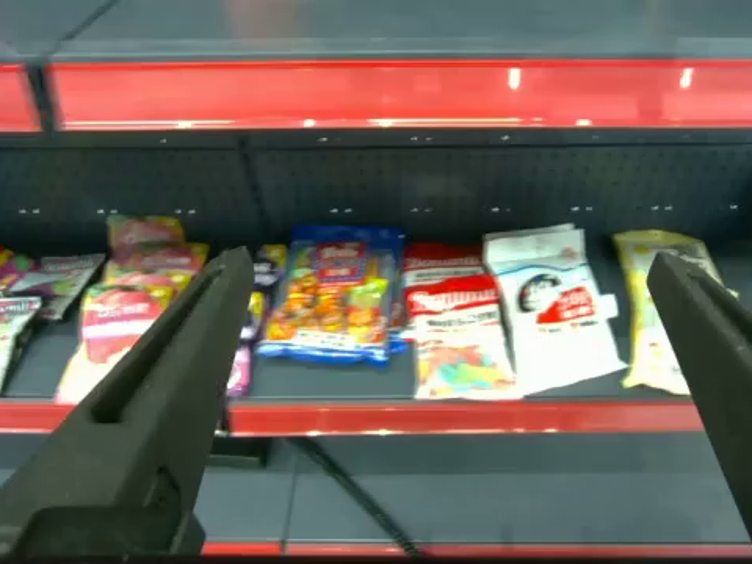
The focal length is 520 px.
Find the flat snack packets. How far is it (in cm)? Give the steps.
Pixel: (326, 295)
Opposite edges: (275, 291), (404, 296)
Span in pixels = √((404 − 275)² + (296 − 291)²) = 129 px
True span ≈ 17.3 cm
Distance = focal length × true span / span in pixels = 520 × 17.3 / 129 = 69.7 cm
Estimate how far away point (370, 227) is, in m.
0.775
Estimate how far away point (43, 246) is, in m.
0.805
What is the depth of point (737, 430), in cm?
9.7
